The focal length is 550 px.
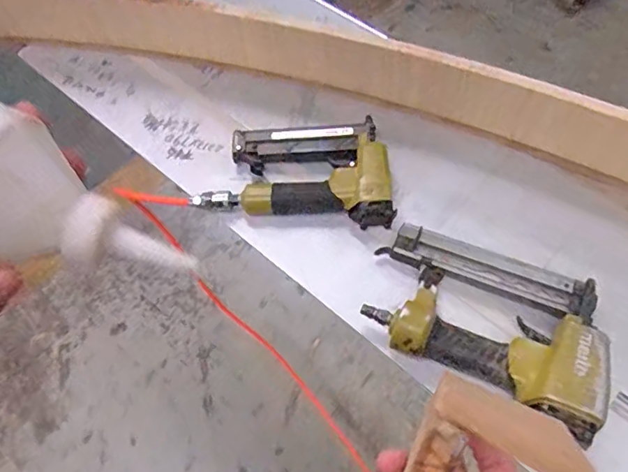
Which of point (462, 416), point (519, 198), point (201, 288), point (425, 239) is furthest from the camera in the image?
point (201, 288)

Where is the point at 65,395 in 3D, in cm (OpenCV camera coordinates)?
(-63.9, 41.0, 140.0)

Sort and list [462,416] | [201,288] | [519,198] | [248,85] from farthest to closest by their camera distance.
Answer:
1. [201,288]
2. [248,85]
3. [519,198]
4. [462,416]

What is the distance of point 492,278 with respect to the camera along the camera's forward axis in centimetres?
56.8

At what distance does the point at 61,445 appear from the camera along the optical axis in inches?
53.19

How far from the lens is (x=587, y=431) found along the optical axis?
0.466m

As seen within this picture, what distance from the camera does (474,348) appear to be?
0.516m

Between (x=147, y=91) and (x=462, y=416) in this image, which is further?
(x=147, y=91)

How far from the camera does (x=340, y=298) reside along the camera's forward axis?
0.585 meters

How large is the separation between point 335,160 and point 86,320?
43.57 inches

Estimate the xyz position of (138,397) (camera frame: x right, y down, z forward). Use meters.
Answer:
(-0.444, 0.408, 1.378)

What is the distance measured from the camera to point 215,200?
2.082 ft

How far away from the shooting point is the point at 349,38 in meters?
0.681

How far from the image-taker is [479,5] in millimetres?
2245

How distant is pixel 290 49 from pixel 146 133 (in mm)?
220

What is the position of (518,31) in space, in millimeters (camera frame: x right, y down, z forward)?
(818, -818, 2186)

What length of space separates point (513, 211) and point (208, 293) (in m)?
1.007

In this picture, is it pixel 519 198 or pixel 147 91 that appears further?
pixel 147 91

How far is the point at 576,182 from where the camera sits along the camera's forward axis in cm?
66.7

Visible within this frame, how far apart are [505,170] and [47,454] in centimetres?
126.7

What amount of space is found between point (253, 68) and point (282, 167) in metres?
0.198

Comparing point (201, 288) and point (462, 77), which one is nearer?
point (462, 77)

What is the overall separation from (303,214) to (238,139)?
5.08 inches
